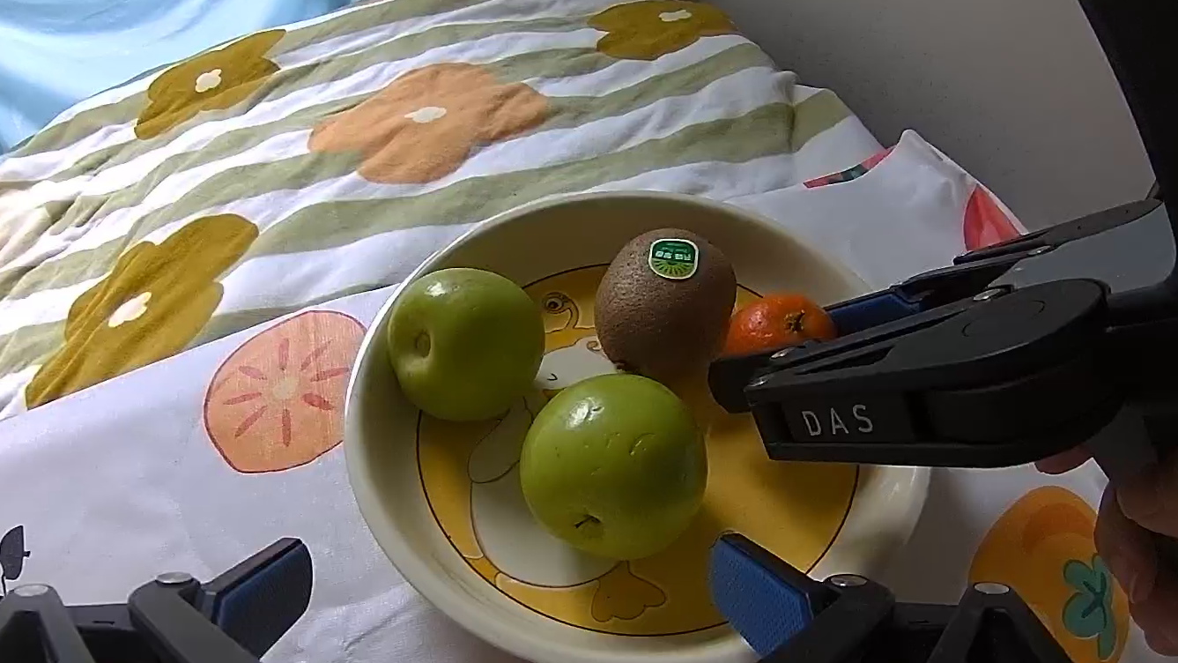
Operator: I'm curious, is the green apple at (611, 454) narrower than 20mm?
Robot: no
Operator: Quick one: in the image, is the green apple down or up from the kiwi?
Robot: down
